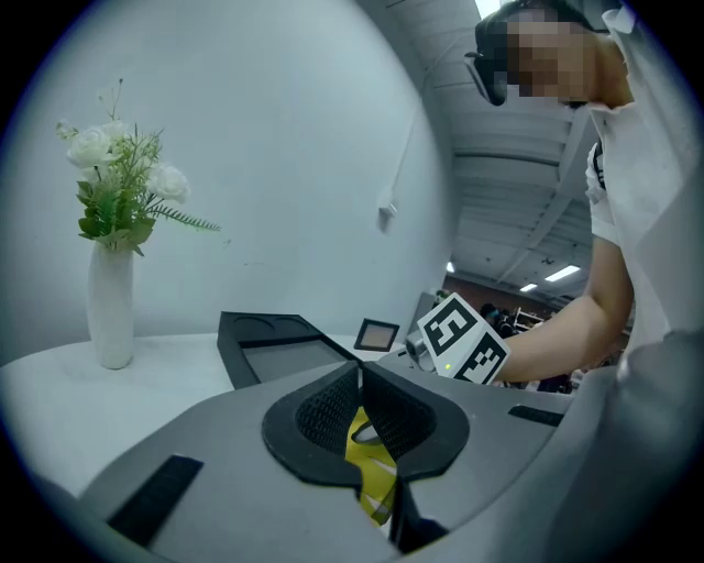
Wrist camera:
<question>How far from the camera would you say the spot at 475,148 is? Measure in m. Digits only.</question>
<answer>1.217</answer>
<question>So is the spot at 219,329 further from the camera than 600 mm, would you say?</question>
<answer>No</answer>
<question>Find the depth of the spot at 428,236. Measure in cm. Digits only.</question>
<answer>127.6</answer>
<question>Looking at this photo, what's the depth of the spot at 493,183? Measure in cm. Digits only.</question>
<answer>156.2</answer>
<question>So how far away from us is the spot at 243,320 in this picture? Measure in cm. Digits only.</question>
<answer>29.6</answer>
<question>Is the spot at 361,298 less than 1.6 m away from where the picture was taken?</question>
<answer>Yes</answer>
